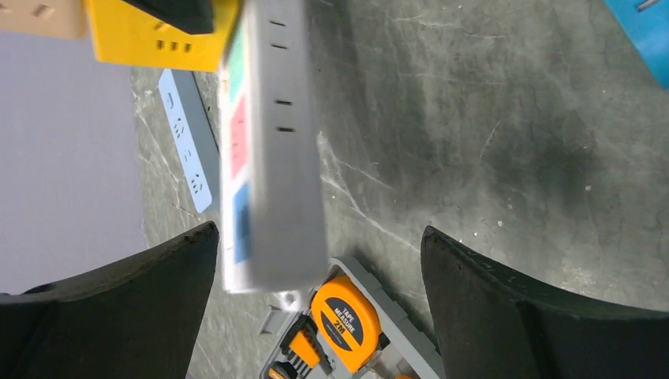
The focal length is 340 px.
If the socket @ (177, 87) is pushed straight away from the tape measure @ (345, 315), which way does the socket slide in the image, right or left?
left
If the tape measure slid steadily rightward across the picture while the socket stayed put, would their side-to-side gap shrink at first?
no
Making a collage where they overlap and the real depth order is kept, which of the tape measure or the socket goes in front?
the tape measure
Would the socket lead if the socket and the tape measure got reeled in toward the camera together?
no
